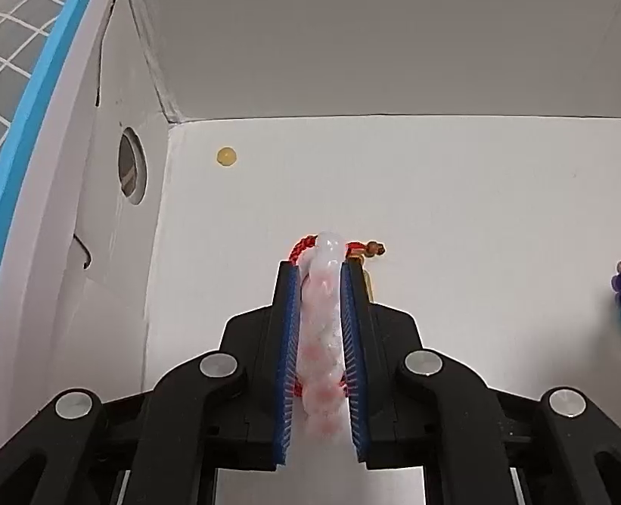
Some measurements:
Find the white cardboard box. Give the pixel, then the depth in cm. <397, 34>, 19.7 cm
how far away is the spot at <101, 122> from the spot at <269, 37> approx. 8.9 cm
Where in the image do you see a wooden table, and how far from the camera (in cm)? I'd need a view that shows the wooden table, and this one doesn't.
